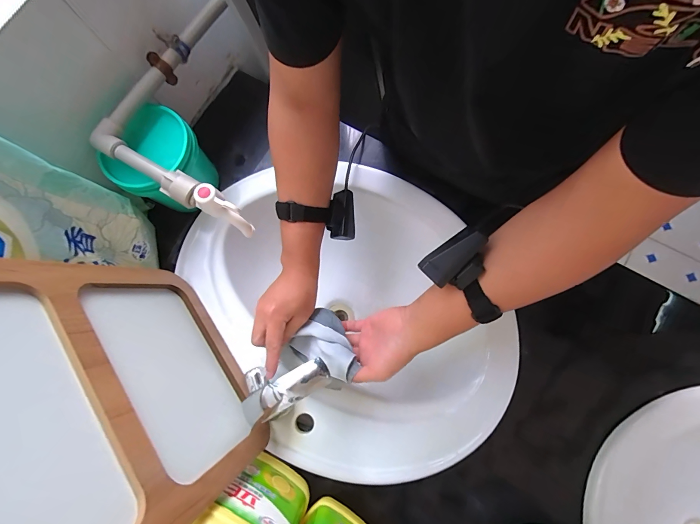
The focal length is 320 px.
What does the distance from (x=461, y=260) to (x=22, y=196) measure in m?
0.474

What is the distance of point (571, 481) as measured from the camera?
0.457 metres

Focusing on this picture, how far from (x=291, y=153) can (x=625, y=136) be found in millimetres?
318

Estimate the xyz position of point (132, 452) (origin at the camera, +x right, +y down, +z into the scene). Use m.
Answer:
(-0.195, 0.170, 0.290)

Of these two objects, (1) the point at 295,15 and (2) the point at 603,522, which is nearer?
(1) the point at 295,15

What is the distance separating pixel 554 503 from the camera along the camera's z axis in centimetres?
44.7

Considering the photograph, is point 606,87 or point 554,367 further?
point 554,367

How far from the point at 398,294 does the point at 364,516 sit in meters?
0.334

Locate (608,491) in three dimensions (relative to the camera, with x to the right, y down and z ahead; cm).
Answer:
(35.7, 31.7, 44.9)

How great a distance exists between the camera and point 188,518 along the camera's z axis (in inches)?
11.44

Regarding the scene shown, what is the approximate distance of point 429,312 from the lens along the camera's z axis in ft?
1.244

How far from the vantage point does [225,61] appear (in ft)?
1.939

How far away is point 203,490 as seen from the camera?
1.051 ft

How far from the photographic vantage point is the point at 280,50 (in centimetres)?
30.7

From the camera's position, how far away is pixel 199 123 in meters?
0.599

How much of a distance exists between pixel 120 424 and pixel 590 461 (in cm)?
58.9

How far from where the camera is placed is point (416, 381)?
1.630ft

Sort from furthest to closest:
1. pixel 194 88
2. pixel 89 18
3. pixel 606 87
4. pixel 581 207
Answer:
pixel 194 88 → pixel 89 18 → pixel 581 207 → pixel 606 87

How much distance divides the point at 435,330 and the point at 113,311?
15.12 inches

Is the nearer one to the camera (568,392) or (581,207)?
(581,207)

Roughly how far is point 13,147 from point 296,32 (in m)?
0.316

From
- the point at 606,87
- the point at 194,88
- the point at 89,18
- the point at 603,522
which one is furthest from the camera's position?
the point at 194,88

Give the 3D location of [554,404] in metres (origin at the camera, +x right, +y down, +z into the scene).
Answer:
(0.299, 0.209, 0.475)
